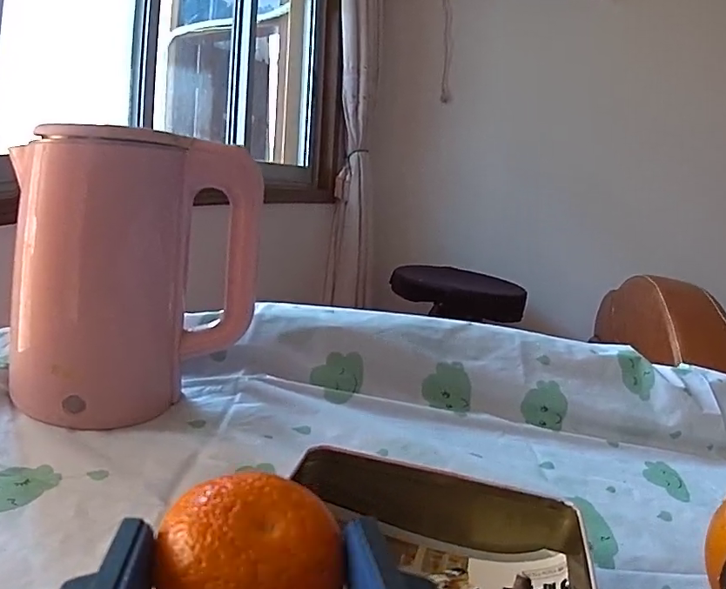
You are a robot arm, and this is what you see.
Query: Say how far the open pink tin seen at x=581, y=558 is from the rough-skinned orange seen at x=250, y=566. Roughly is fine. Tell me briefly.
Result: ~18 cm
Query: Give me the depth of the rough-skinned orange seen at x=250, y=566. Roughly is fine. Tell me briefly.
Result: Close to 9 cm.
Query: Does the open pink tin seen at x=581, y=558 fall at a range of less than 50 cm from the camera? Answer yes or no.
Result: yes
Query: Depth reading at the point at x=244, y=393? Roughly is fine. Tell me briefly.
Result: 42 cm, roughly.
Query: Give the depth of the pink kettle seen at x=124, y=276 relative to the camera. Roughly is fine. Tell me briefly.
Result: It's 34 cm away.
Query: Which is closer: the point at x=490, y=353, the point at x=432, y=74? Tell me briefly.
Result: The point at x=490, y=353, I think.
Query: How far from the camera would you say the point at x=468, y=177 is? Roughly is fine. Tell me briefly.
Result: Its depth is about 257 cm.
